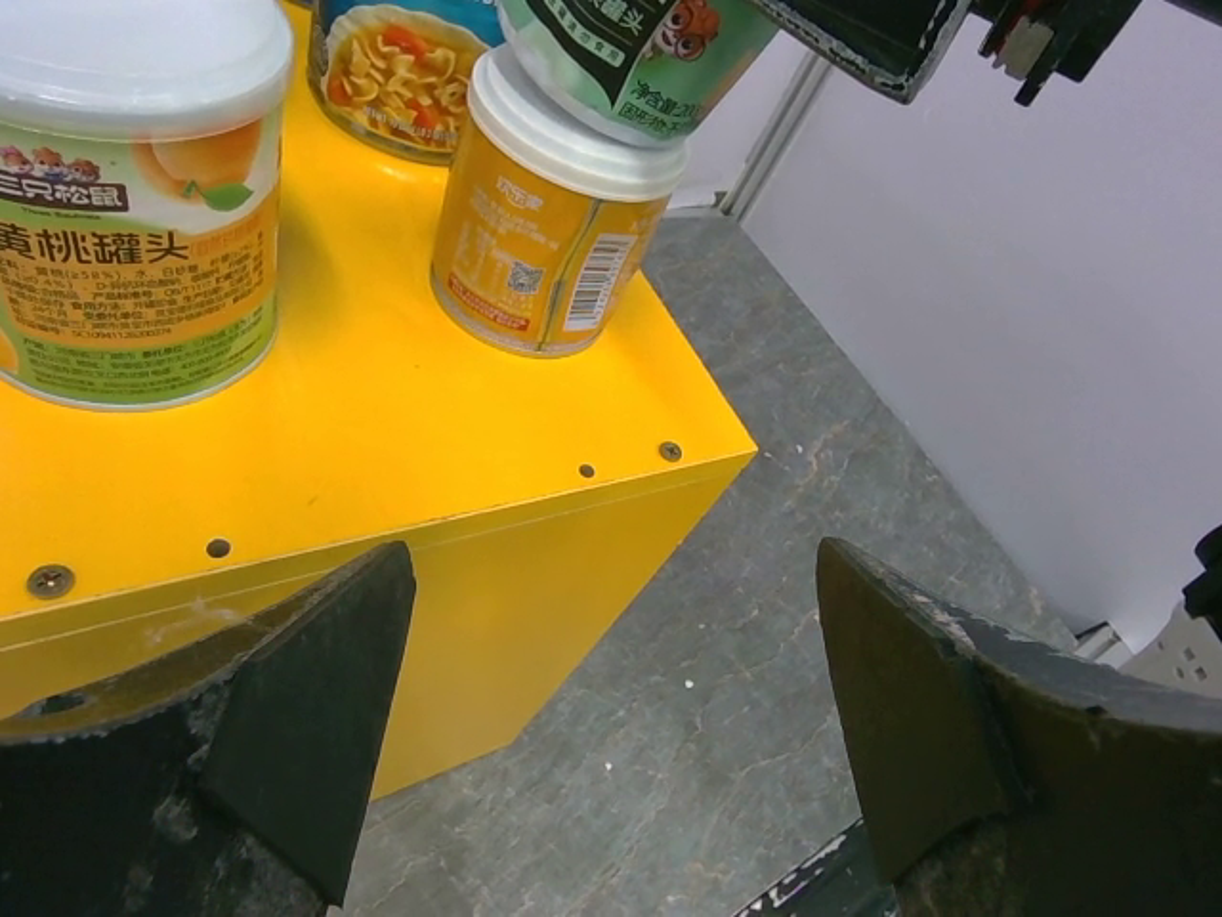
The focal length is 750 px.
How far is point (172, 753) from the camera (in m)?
0.071
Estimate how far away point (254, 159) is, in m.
0.157
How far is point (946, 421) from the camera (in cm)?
91.8
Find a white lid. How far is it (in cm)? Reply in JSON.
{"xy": [520, 119], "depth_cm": 19.3}
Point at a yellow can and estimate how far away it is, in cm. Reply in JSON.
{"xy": [554, 209], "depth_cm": 20.4}
